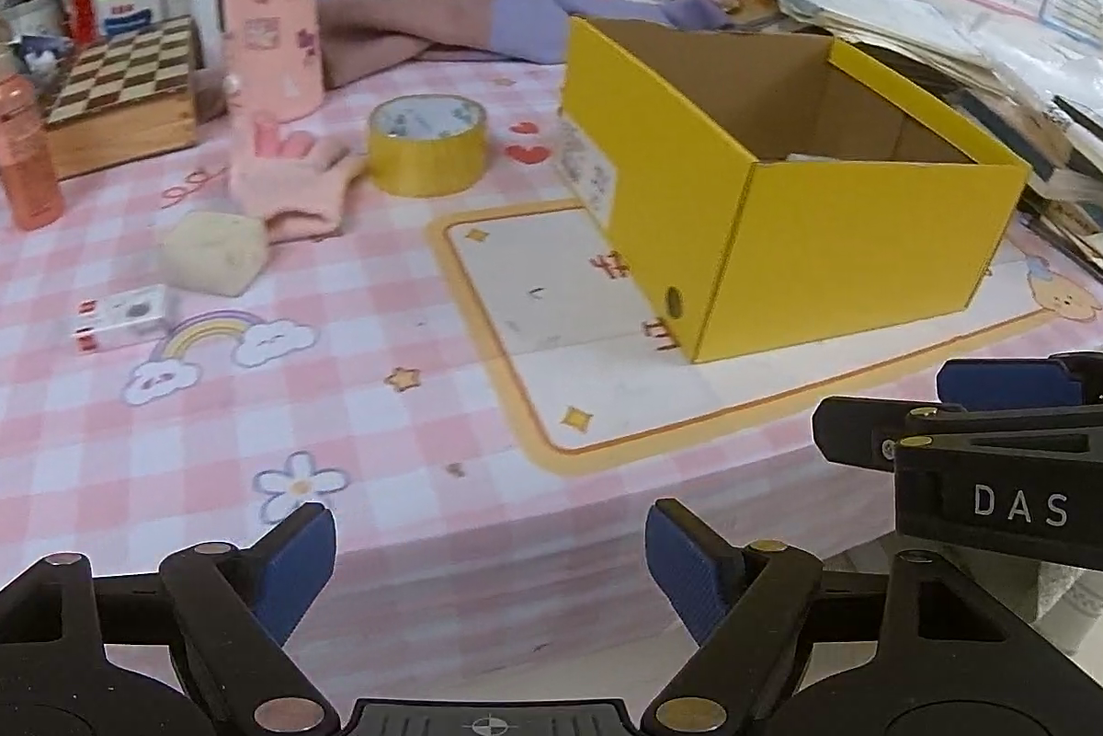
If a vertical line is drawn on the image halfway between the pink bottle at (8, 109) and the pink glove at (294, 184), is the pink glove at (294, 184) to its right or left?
right
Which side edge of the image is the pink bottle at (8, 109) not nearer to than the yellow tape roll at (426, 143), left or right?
right
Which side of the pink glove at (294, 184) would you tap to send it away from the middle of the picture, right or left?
right
